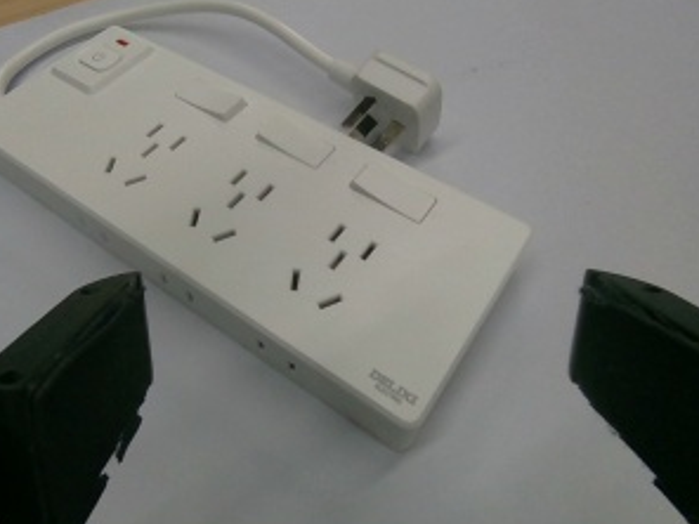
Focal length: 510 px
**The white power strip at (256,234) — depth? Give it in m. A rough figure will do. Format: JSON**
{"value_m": 0.18}

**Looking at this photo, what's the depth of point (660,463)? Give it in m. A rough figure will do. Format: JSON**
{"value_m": 0.08}

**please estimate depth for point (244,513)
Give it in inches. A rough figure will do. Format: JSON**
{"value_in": 6}

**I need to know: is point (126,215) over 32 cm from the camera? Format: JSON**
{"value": false}

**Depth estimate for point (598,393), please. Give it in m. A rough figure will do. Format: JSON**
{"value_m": 0.09}

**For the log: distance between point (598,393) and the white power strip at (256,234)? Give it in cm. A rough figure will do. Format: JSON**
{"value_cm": 12}

